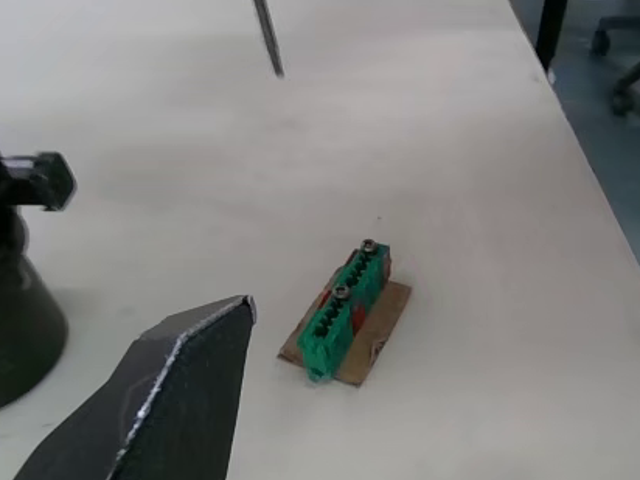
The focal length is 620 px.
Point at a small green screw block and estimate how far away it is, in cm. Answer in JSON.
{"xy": [326, 337], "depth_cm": 17.5}
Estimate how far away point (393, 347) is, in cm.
19.2
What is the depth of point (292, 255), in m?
0.220
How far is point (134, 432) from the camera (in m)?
0.061
